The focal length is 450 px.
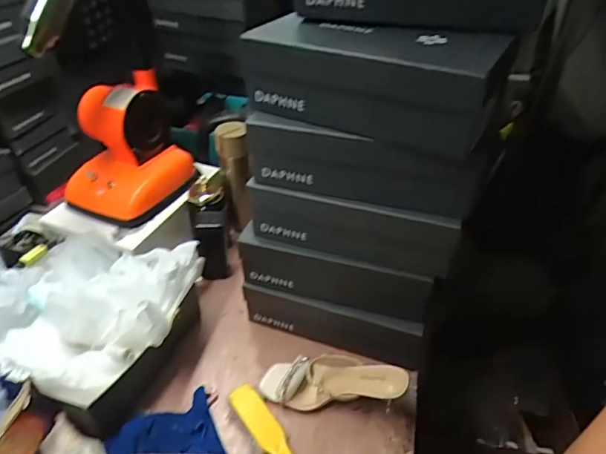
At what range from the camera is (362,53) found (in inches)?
18.86

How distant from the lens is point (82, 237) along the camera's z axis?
2.587ft

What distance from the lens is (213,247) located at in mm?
824

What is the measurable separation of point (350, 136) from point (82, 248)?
514mm

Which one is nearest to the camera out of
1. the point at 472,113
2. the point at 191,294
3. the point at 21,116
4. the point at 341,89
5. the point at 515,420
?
the point at 472,113

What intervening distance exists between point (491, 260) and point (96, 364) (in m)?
0.799

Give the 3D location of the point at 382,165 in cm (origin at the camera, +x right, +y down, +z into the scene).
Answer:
(9.5, -7.4, 53.9)

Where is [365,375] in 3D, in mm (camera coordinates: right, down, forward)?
(89, 214, 649)

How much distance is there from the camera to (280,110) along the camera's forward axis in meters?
0.577

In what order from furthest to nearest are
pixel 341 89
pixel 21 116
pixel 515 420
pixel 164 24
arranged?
1. pixel 164 24
2. pixel 515 420
3. pixel 21 116
4. pixel 341 89

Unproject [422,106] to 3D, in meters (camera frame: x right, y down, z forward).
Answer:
(0.128, -0.130, 0.484)

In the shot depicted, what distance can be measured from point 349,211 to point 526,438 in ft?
2.608

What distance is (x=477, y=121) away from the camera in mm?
484

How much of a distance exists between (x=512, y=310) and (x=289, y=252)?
67.0 centimetres

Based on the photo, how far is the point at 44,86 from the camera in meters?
0.931

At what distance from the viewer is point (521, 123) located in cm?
82.7

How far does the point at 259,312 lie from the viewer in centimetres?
77.4

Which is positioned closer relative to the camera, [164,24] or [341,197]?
[341,197]

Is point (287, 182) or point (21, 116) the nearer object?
point (287, 182)

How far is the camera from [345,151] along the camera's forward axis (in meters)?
0.553

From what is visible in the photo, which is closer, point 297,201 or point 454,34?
point 454,34

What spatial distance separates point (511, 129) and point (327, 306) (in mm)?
487

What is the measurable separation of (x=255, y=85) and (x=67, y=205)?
1.619 ft
